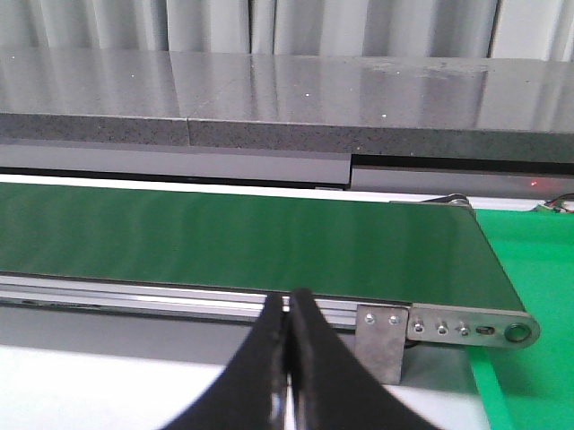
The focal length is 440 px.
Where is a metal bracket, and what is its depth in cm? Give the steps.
Pixel: (381, 324)
Endpoints: (355, 342), (403, 346)
Size in pixels = √((403 - 355)² + (346 - 342)²) = 48 px
True size ≈ 3.3 cm
Distance from the camera = focal length · true size / size in pixels = 440 · 3.3 / 48 = 30.2 cm
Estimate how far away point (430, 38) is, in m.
1.138
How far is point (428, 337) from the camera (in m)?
0.297
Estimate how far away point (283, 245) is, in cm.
36.1
